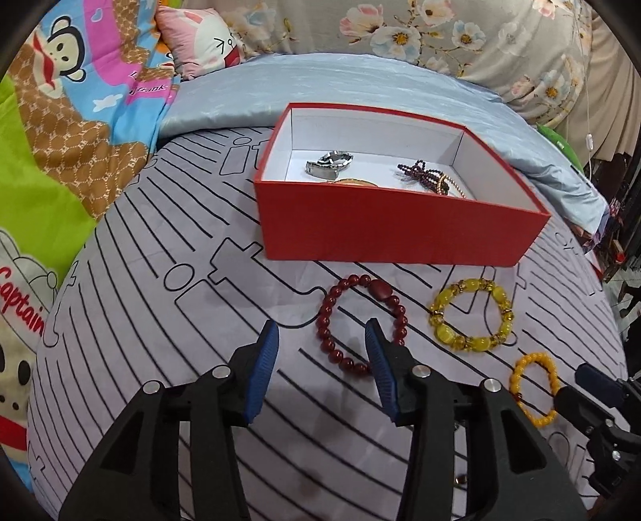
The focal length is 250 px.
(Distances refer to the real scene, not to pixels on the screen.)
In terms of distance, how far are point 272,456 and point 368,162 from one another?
11.64 inches

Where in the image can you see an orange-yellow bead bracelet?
(517, 377)

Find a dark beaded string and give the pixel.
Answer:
(421, 172)

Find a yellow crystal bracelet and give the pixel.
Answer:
[443, 333]

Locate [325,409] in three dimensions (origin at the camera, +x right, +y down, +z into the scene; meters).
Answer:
(0.002, 0.081, 0.116)

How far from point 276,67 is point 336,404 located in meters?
0.855

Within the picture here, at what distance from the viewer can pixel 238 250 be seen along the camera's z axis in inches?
7.15

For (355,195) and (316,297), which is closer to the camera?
(355,195)

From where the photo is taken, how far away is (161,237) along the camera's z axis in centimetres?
18.5

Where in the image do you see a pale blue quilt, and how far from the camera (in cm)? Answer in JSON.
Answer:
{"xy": [361, 92], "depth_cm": 39.7}

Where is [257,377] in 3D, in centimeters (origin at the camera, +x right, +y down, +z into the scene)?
(-2.4, 4.3, 8.1)

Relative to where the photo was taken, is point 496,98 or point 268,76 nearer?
point 268,76

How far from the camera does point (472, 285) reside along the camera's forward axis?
0.540 ft

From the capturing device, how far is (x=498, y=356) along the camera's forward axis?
0.438 feet

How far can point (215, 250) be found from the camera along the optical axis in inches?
7.11

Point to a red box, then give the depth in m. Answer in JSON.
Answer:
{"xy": [401, 229], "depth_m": 0.151}

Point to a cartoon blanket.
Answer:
[80, 132]

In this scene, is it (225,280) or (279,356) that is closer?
(279,356)

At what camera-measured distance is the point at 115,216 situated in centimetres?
20.1

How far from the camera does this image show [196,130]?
1.105ft

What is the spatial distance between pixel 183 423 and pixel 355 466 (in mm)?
99

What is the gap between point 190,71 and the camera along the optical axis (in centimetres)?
54.5

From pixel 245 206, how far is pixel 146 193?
0.136 m
